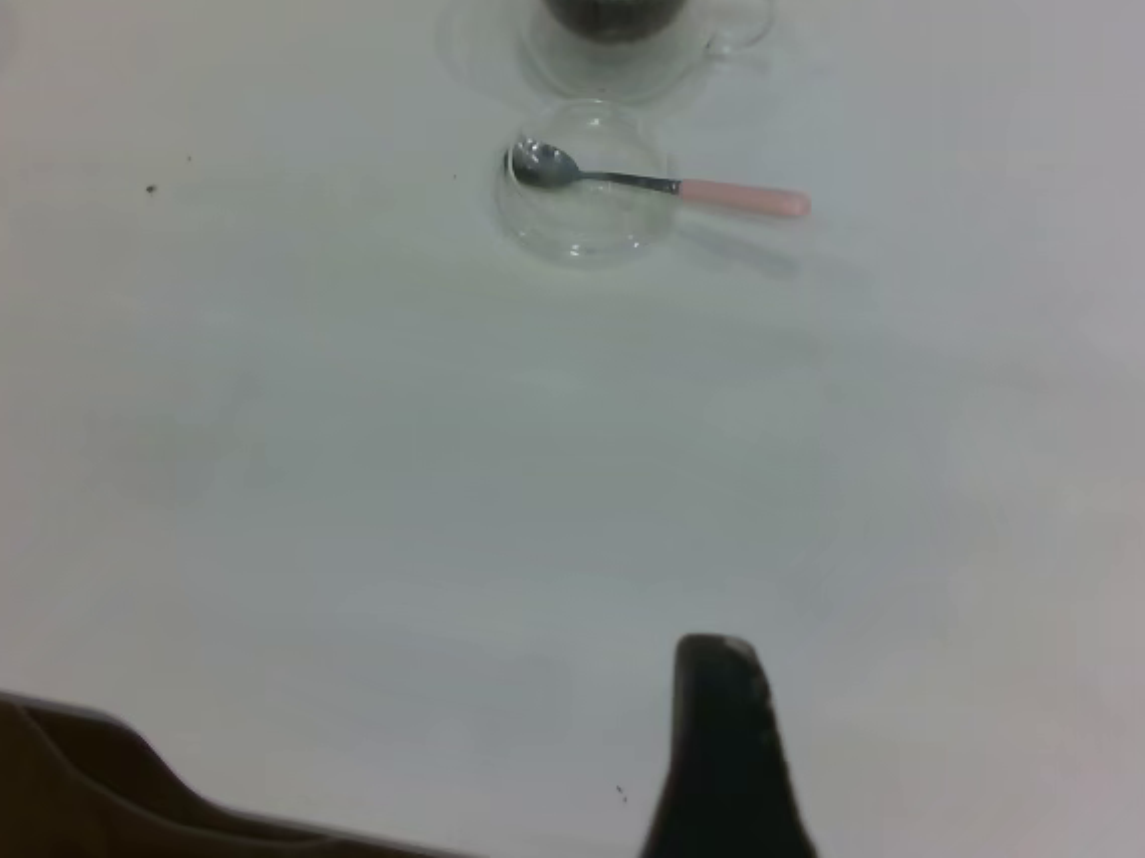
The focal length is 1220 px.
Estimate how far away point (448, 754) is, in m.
0.47
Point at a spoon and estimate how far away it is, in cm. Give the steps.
Position in the image: (543, 165)
Edges: (511, 158), (801, 216)
Apparent span = sqrt((801 - 511)**2 + (216 - 158)**2) = 296 px
Physical span ~ 14.3 cm
Distance = focal length * physical span / apparent span = 1220 * 14.3 / 296 = 58.9 cm
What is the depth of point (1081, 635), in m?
0.48
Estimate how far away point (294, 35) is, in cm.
65.9
